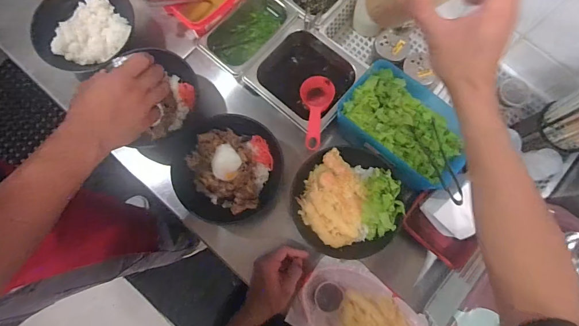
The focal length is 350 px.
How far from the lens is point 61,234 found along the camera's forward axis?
0.602 metres

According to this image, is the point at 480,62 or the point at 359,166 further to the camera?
the point at 359,166

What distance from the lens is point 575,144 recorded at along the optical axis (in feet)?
1.714

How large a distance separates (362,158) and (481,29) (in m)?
0.306

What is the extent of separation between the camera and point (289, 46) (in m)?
0.671

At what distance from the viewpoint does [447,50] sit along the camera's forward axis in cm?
33.5

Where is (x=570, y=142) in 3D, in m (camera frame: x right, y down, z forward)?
(0.425, -0.032, 0.526)

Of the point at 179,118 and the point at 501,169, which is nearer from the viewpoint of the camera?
the point at 501,169

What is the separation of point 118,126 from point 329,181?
319mm

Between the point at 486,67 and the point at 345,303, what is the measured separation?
16.83 inches

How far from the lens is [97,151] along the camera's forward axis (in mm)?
421

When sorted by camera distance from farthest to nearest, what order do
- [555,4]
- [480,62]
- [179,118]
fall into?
[179,118]
[555,4]
[480,62]

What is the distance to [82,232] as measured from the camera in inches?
25.64

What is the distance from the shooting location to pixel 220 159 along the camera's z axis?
0.588 metres

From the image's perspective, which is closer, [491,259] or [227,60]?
[491,259]

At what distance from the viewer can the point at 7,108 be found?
151.9 cm

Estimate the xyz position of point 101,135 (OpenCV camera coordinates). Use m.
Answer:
(-0.228, -0.033, 0.422)

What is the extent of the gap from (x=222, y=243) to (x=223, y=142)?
185mm

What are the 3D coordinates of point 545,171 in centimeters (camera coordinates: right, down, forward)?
(43.5, 1.5, 59.2)

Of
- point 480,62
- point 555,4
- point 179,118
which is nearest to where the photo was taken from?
point 480,62

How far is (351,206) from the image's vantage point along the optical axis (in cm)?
57.7

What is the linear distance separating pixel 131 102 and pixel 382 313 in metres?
0.494

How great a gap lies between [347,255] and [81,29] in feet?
2.103
